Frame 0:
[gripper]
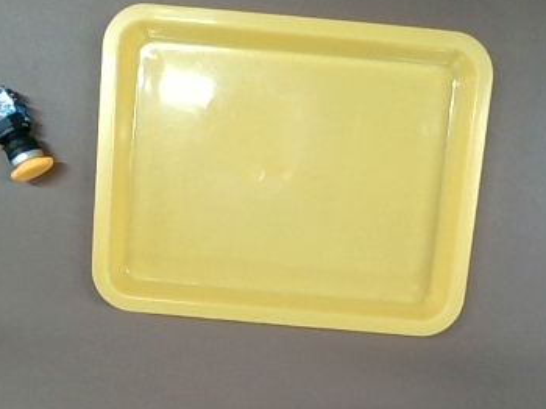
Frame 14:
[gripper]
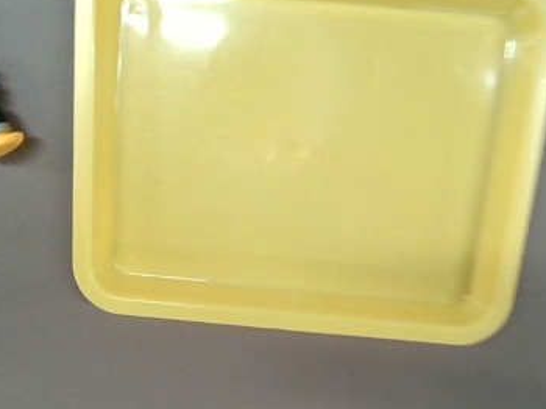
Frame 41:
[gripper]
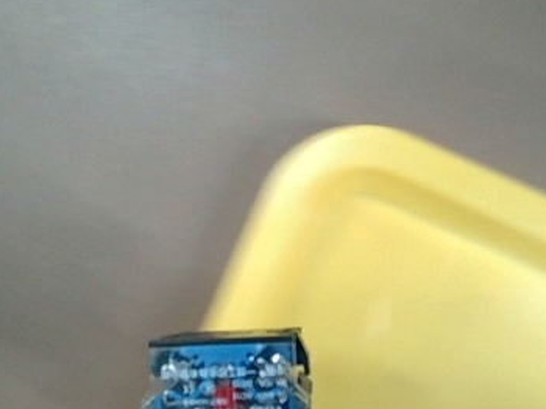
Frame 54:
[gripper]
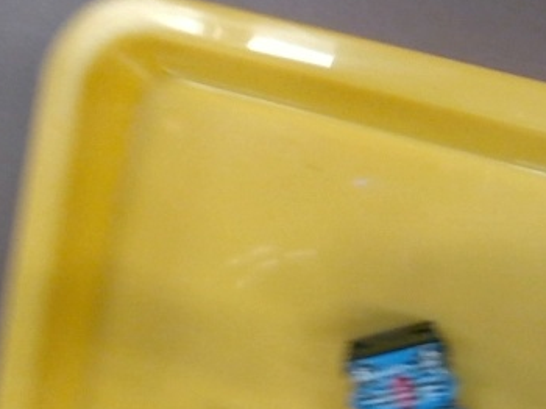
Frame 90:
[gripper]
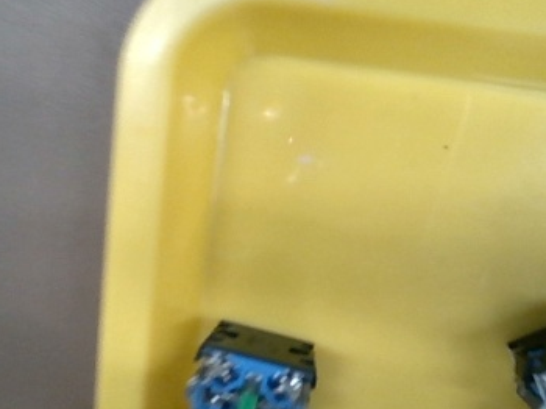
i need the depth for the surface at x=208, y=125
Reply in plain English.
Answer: Along the camera's viewing axis, the surface at x=208, y=125 is 0.19 meters out.
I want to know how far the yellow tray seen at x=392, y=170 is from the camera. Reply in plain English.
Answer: The camera sees the yellow tray seen at x=392, y=170 at a depth of 0.19 meters.
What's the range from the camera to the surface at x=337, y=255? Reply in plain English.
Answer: Measured from the camera, the surface at x=337, y=255 is 0.19 meters away.
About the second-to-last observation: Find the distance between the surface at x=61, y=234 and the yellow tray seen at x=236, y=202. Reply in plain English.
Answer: The distance separating the surface at x=61, y=234 and the yellow tray seen at x=236, y=202 is roughly 0.06 meters.
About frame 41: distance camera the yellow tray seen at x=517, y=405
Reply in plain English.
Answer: The distance from the camera to the yellow tray seen at x=517, y=405 is 0.24 meters.
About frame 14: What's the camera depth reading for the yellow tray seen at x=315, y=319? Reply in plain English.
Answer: Relative to the camera, the yellow tray seen at x=315, y=319 sits at a depth of 0.46 meters.
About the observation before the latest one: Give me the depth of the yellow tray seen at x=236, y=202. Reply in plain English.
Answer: In camera coordinates, the yellow tray seen at x=236, y=202 has a depth of 0.23 meters.
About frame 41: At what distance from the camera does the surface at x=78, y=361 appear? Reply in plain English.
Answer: The surface at x=78, y=361 lies at roughly 0.25 meters from the camera.
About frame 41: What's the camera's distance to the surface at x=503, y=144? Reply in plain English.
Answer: The range from the camera to the surface at x=503, y=144 is 0.24 meters.
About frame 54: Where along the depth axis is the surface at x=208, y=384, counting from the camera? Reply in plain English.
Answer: The estimated depth of the surface at x=208, y=384 from the camera is 0.24 meters.
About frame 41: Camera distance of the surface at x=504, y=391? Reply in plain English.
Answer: The surface at x=504, y=391 appears at a camera distance of 0.24 meters.
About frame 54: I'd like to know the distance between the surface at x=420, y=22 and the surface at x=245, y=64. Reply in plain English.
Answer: A straight line from the surface at x=420, y=22 to the surface at x=245, y=64 would be 0.06 meters long.
